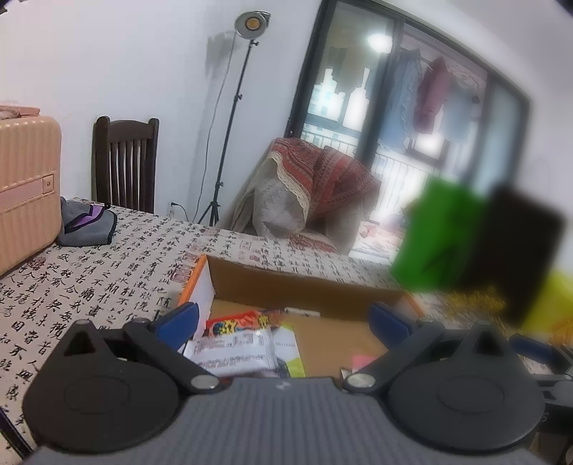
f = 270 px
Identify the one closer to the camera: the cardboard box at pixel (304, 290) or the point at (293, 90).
The cardboard box at pixel (304, 290)
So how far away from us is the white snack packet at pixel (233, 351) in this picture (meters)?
~0.21 metres
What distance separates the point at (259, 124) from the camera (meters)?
~1.63 metres
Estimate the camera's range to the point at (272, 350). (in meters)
~0.22 metres
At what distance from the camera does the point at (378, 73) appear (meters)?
~1.68 metres
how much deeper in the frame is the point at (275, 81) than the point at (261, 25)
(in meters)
~0.39 metres
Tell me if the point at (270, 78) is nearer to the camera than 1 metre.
No
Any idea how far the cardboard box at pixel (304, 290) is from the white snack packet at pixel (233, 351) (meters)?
~0.19 metres
